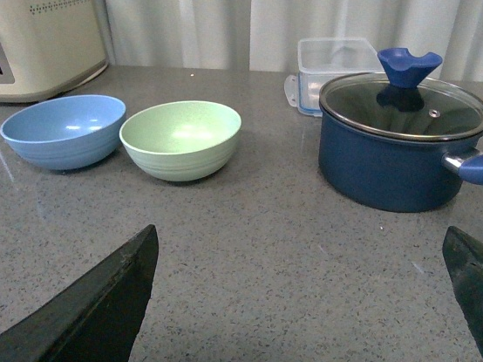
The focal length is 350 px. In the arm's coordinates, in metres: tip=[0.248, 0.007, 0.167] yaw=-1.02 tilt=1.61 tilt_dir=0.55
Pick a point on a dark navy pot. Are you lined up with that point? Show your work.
Dark navy pot: pixel (402, 146)
Where the gripper would land if it went straight down: below the picture
Error right in the picture ≈ 0.109 m
Error up in the picture ≈ 0.193 m
Picture right, in the arm's axes = (cos(yaw), sin(yaw)) = (cos(-1.02), sin(-1.02)) = (0.523, -0.852)
Picture up, in the arm's axes = (-sin(yaw), cos(yaw)) = (0.852, 0.523)
Move = error right · picture right + error up · picture up = 0.109 · (0.523, -0.852) + 0.193 · (0.852, 0.523) = (0.221, 0.008) m
Target = tip + move = (0.248, 0.007) + (0.221, 0.008) = (0.469, 0.015) m
Distance to move = √(0.221² + 0.008²) = 0.221 m
Lined up (within 0.02 m)? 0.221 ≥ 0.02, so no
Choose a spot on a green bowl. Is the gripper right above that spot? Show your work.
Green bowl: pixel (182, 140)
Where the gripper would land if it went straight down: below the picture
Error right in the picture ≈ -0.117 m
Error up in the picture ≈ 0.324 m
Picture right, in the arm's axes = (cos(yaw), sin(yaw)) = (cos(-1.02), sin(-1.02)) = (0.523, -0.852)
Picture up, in the arm's axes = (-sin(yaw), cos(yaw)) = (0.852, 0.523)
Move = error right · picture right + error up · picture up = -0.117 · (0.523, -0.852) + 0.324 · (0.852, 0.523) = (0.215, 0.269) m
Target = tip + move = (0.248, 0.007) + (0.215, 0.269) = (0.463, 0.276) m
Distance to move = √(0.215² + 0.269²) = 0.344 m
Lined up (within 0.02 m)? 0.344 ≥ 0.02, so no
